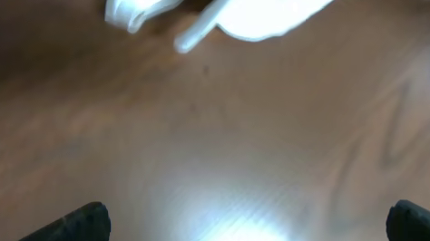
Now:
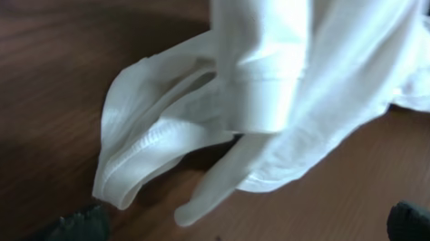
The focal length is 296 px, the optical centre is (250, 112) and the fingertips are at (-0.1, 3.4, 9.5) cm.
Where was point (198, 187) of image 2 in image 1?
[193, 23]
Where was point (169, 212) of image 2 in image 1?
[168, 42]
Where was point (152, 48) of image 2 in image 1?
out of view
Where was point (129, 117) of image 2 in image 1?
out of view
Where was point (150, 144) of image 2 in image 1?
out of view
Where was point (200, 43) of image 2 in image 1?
out of view
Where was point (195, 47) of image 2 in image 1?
out of view
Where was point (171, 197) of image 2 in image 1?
[171, 30]
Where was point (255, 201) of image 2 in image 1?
[239, 47]
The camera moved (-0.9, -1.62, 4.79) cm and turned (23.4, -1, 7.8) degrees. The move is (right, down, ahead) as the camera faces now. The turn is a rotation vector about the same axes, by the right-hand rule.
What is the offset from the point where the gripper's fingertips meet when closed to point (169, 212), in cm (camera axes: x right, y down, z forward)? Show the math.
Same point in image 1: (168, 42)
Lens distortion: small
Corrected for the turn = (168, 42) rotated by (-23.4, 1, -7.8) degrees = (174, 176)
Parallax in y = 176 − 212 = -36 px
Pixels from centre = 176 − 112 = 64 px
Depth = (focal length × move down − pixels from centre × move ahead) ÷ parallax = (296 × (-1.62) − 64 × 4.79) ÷ (-36) = (-479.52 − 306.56) ÷ (-36) = -786.08 ÷ (-36) = 21.8 cm
Right of the camera = (x − centre x) × depth ÷ focal length = (169 − 250) × 21.8 ÷ 296 = -6.0 cm
Down from the camera = (y − centre y) × depth ÷ focal length = (212 − 112) × 21.8 ÷ 296 = 7.4 cm
From the fingertips = (right, down, depth) − fingertips = (-6.0, 7.4, 21.8) − (-0.1, 3.4, 9.5) = (-5.9, 4.0, 12.3) cm
Would the fingertips close on that exact spot? no
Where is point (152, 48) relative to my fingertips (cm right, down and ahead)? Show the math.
Same point in image 1: out of view, so can't triangulate
Estimated depth ≈ 27.7 cm
Right of the camera = (x − centre x) × depth ÷ focal length = (152 − 250) × 27.7 ÷ 296 = -9.2 cm
Down from the camera = (y − centre y) × depth ÷ focal length = (48 − 112) × 27.7 ÷ 296 = -6.0 cm
From the fingertips = (right, down, depth) − fingertips = (-9.2, -6.0, 27.7) − (-0.1, 3.4, 9.5) = (-9.1, -9.4, 18.2) cm
Would the fingertips close on that exact spot? no
